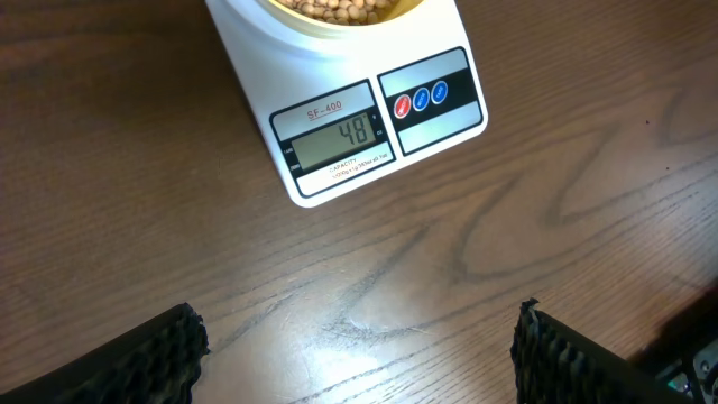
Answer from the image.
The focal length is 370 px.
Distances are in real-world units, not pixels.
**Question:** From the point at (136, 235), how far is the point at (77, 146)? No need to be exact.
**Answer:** roughly 6 cm

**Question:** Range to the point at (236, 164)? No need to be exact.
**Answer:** roughly 23 cm

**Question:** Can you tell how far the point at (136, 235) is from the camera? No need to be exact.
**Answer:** roughly 22 cm

